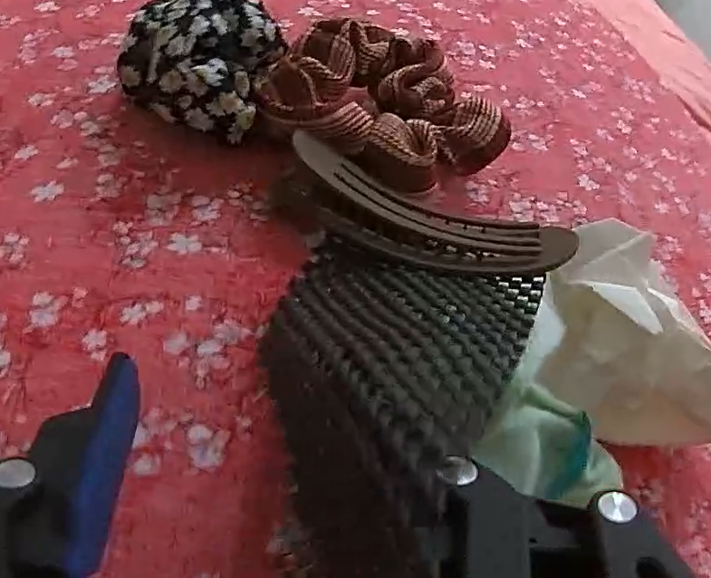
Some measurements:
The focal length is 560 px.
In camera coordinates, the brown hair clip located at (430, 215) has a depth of 0.185 m.
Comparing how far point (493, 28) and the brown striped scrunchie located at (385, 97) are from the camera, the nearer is the brown striped scrunchie located at (385, 97).
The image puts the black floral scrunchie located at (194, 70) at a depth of 0.172 m.
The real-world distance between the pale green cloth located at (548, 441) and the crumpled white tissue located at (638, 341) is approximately 0.039 m.
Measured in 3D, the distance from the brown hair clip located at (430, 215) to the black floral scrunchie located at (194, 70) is 0.093 m.
